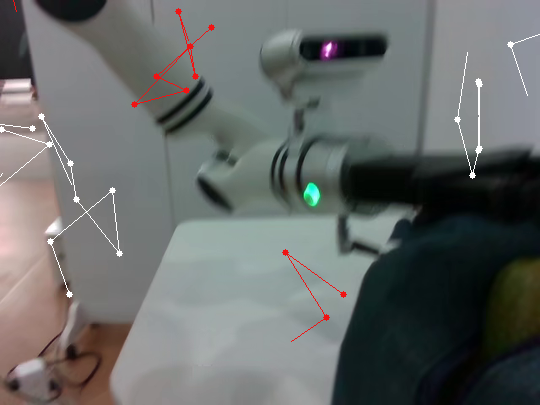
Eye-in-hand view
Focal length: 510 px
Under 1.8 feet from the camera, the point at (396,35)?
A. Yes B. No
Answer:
B
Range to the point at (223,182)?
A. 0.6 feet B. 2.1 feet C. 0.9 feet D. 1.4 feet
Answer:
D
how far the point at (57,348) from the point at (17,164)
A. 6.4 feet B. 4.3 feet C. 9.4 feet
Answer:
A
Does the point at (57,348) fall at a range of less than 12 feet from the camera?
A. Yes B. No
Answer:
A
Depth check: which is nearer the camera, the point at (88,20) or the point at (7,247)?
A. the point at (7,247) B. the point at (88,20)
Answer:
B
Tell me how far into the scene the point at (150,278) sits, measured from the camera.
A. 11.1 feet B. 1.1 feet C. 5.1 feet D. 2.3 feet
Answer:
C
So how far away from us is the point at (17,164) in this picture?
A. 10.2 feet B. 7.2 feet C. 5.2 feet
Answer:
A
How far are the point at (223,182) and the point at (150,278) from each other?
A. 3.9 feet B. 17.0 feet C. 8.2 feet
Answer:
A
